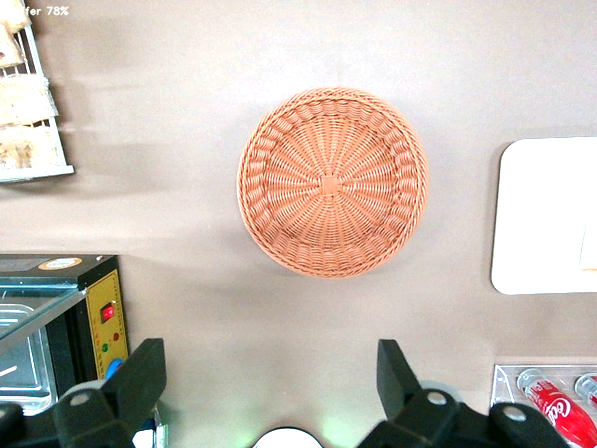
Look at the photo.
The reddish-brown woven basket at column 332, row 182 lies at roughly 0.596 metres from the camera.
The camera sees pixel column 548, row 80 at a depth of 0.564 metres.
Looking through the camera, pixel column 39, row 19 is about 0.567 metres away.
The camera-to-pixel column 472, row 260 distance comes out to 0.633 metres.
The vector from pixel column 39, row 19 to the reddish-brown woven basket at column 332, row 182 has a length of 0.527 metres.
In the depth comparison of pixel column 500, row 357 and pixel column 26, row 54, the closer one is pixel column 26, row 54.
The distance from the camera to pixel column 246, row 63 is 0.572 metres.
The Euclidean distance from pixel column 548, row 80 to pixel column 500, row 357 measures 0.485 metres.
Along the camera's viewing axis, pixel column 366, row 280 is 0.647 metres out.
